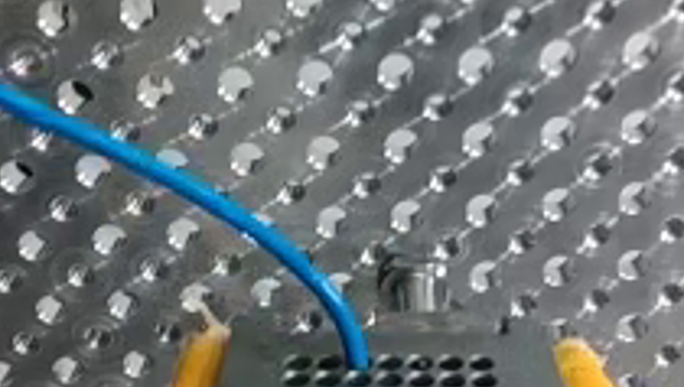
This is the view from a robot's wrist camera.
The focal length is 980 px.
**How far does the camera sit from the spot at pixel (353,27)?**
About 9.5 in

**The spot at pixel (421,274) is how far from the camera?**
About 10.3 in

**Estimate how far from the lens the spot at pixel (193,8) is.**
About 9.4 in

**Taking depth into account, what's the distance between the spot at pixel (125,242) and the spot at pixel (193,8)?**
About 2.7 in

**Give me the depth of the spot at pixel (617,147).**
About 9.8 in

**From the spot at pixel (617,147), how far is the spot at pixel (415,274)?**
About 2.4 in

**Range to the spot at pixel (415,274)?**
About 10.3 in

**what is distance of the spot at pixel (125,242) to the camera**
About 10.5 in

